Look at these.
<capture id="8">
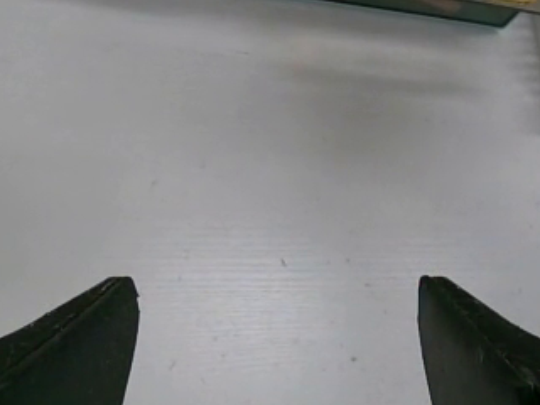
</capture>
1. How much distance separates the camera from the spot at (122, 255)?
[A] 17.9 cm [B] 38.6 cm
B
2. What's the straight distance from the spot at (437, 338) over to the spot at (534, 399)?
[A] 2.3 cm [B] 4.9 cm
B
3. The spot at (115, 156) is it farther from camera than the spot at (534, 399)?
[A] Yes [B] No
A
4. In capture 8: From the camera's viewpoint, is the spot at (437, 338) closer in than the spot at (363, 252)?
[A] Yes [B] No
A
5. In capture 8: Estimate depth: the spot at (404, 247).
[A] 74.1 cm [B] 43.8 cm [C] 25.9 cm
B
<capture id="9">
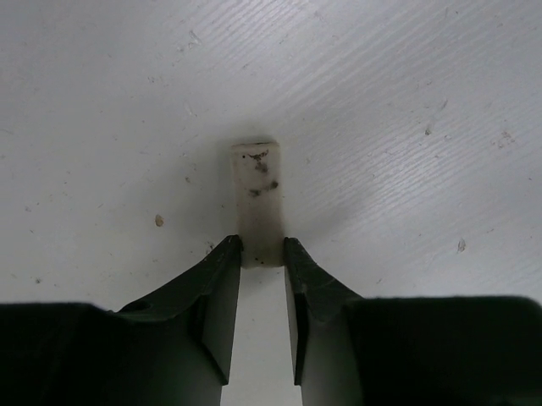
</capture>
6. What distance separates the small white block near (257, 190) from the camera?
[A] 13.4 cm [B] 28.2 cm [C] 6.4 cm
A
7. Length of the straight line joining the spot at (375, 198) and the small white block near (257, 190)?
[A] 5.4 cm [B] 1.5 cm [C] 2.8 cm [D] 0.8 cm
A
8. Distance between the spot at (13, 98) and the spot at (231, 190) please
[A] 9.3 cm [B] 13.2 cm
A
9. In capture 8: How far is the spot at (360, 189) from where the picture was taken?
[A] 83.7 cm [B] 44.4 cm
B
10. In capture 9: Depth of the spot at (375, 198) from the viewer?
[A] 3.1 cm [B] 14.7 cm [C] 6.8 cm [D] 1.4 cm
B
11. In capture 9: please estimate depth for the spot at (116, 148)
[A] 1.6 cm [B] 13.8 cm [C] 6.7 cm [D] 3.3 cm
B
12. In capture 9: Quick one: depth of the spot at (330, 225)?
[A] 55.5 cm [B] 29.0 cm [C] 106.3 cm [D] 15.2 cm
D
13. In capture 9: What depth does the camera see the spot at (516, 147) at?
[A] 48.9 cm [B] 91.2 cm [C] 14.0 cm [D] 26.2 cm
C
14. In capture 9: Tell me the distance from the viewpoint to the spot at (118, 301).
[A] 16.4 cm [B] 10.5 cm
A
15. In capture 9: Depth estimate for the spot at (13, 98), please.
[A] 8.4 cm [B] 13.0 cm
B
